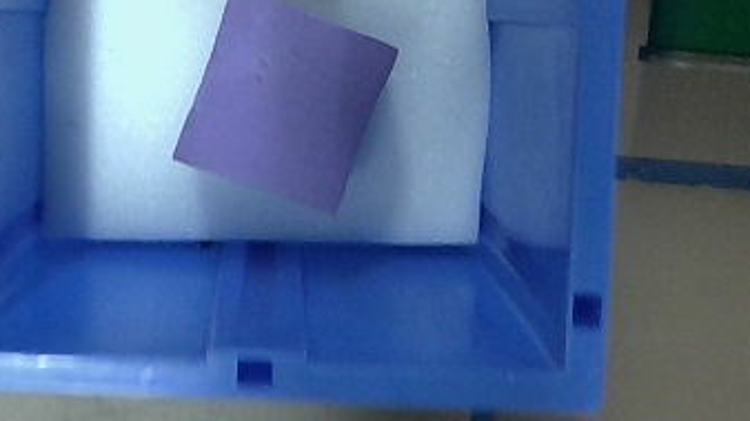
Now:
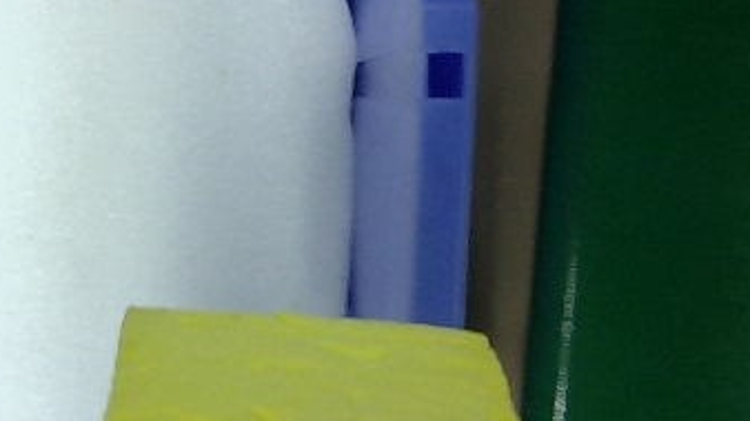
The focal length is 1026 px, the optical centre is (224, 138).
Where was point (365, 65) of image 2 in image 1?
out of view
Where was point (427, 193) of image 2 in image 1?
out of view
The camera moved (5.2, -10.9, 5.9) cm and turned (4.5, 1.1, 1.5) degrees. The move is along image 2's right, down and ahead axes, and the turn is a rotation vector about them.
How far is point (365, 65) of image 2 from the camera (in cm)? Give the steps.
Same point in image 1: out of view, so can't triangulate
Depth ≈ 31.6 cm
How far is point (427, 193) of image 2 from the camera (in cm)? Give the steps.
Same point in image 1: out of view, so can't triangulate
Depth ≈ 23.1 cm
